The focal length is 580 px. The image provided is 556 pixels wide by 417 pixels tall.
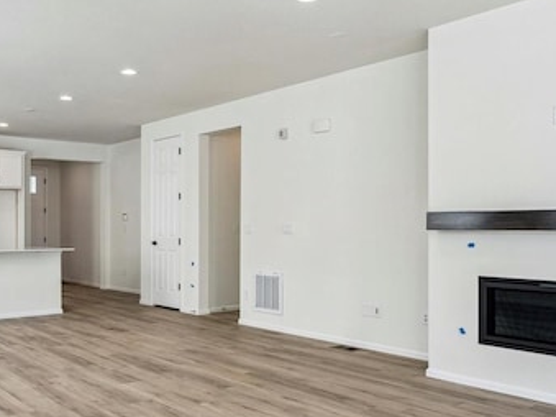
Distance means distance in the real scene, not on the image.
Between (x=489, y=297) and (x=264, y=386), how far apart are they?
1742 millimetres

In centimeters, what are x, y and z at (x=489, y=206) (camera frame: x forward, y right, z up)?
(432, 151, 1)

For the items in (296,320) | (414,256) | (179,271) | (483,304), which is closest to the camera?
(483,304)

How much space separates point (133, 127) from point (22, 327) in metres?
3.64

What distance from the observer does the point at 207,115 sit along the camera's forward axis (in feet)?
24.8

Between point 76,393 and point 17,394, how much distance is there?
0.41 meters

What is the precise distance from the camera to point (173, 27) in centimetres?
446

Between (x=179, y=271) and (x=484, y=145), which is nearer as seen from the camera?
(x=484, y=145)

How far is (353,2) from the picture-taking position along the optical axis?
161 inches

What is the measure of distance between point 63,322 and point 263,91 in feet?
12.1

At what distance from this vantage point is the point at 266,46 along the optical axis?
16.4ft

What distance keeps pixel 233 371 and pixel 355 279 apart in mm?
1666

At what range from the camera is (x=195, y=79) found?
605 cm

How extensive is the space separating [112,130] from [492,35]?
6.35 m

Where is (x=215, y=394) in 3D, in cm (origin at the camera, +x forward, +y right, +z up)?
(402, -44, -131)

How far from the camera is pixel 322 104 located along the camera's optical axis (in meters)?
6.13

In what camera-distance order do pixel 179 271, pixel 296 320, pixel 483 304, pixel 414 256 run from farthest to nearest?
pixel 179 271 → pixel 296 320 → pixel 414 256 → pixel 483 304

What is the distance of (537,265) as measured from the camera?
4.06 meters

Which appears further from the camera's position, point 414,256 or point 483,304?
point 414,256

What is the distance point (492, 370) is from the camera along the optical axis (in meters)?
4.24

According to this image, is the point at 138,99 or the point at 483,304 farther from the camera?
the point at 138,99

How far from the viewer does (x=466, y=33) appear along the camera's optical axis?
14.7ft

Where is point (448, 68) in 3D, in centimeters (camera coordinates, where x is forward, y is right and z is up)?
(459, 129, 106)
